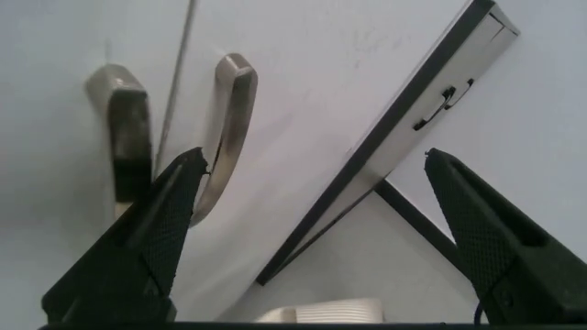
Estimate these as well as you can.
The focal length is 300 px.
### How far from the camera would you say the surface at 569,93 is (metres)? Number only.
0.734

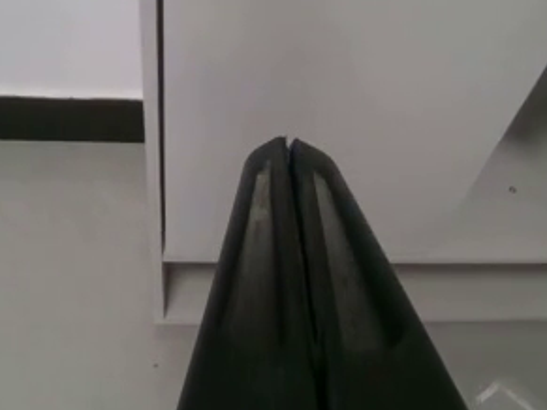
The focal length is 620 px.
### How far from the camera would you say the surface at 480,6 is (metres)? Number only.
0.314

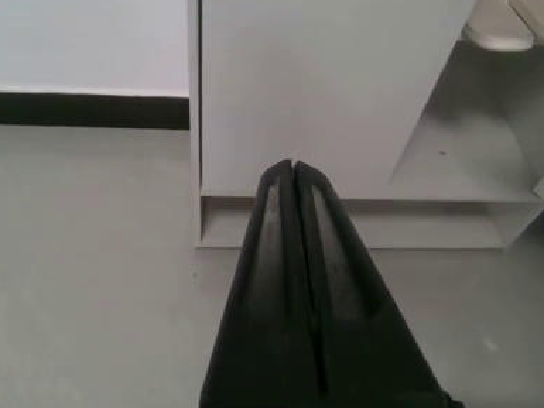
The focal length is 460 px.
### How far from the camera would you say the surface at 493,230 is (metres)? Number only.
0.703

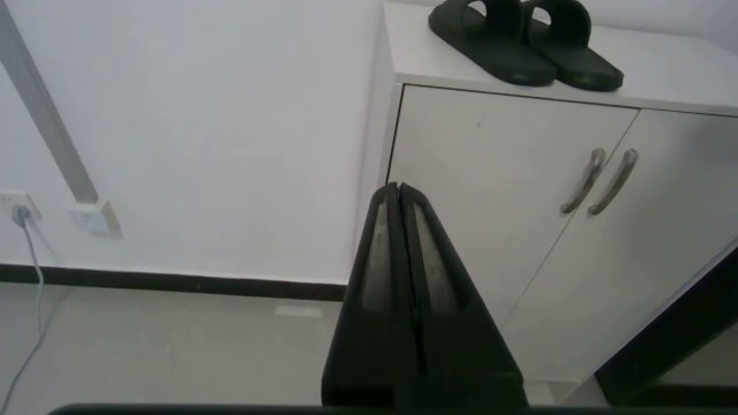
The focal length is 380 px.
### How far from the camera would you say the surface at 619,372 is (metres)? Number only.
0.805

